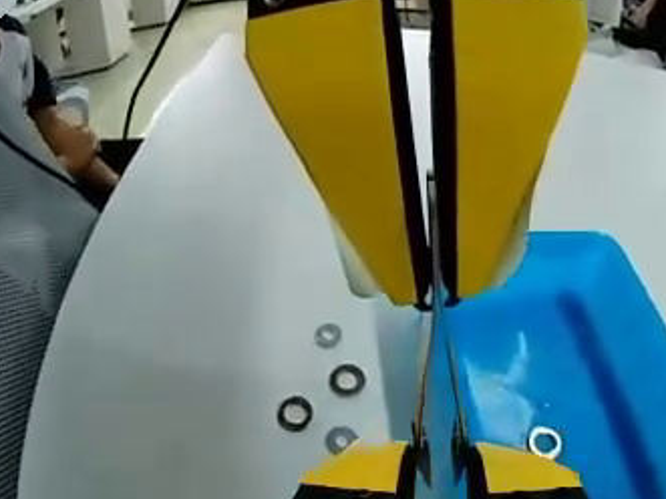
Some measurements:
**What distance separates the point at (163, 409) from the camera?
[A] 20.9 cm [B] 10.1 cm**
A

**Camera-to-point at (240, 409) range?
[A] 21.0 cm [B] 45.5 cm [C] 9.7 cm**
A

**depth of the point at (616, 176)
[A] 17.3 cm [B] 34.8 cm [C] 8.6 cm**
B

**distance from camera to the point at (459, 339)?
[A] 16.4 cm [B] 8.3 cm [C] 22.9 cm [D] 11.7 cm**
C

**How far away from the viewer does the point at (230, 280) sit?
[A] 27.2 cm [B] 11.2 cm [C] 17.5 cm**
A

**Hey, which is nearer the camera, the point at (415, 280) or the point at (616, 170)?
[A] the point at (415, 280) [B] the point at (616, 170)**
A

